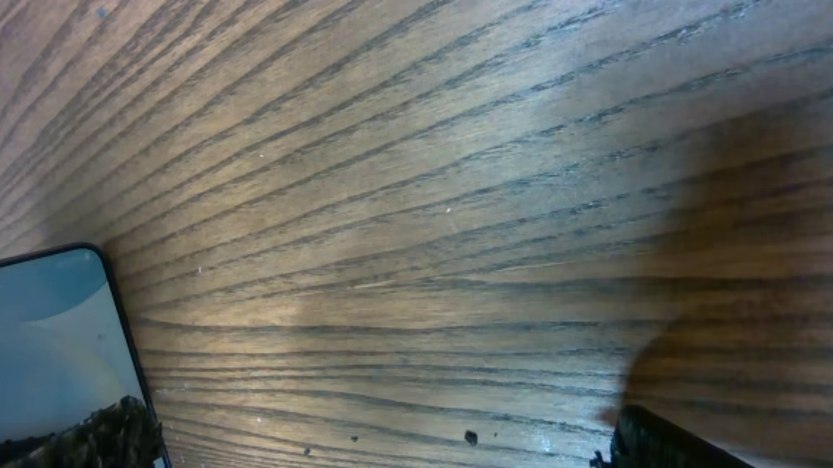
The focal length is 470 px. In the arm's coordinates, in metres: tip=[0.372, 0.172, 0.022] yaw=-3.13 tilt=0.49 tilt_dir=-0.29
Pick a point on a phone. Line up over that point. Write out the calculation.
Phone: at (12, 349)
Going straight down, the gripper lands at: (440, 363)
Error right in the picture ≈ -0.152 m
Error up in the picture ≈ -0.019 m, ignoring height (the point only appears above the landing spot because of the viewpoint)
Picture right, in the arm's axes = (cos(yaw), sin(yaw)) = (cos(-3.13), sin(-3.13)) = (-1.000, -0.012)
Picture up, in the arm's axes = (-sin(yaw), cos(yaw)) = (0.012, -1.000)
Move = error right × picture right + error up × picture up = -0.152 × (-1.000, -0.012) + (-0.019) × (0.012, -1.000) = (0.152, 0.021) m
Goal = tip + move = (0.372, 0.172) + (0.152, 0.021) = (0.524, 0.193) m
Length of the move = √(0.152² + 0.021²) = 0.153 m
Lined up before the move (within 0.02 m)? 0.153 ≥ 0.02, so no
